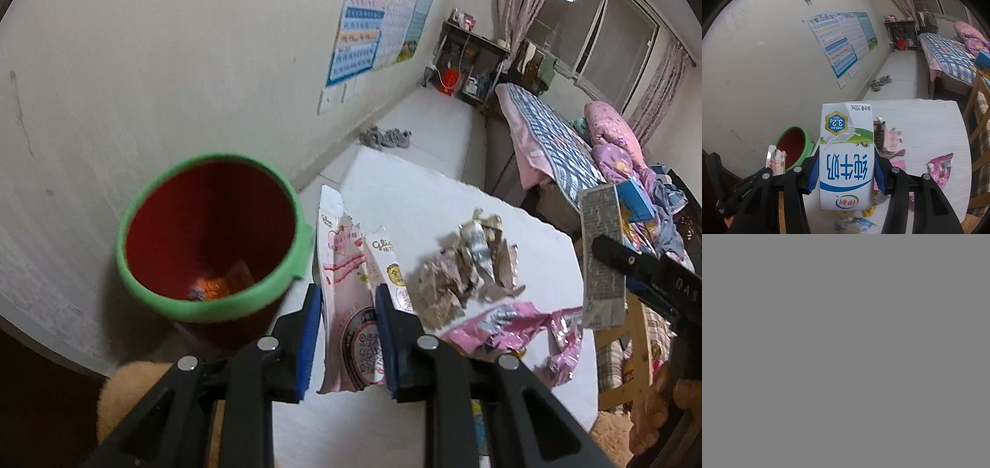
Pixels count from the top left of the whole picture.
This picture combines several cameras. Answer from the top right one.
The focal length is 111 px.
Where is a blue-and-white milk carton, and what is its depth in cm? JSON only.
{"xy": [846, 156], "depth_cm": 9.1}
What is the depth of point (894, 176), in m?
0.065
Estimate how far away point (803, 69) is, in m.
0.607
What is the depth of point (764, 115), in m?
0.473
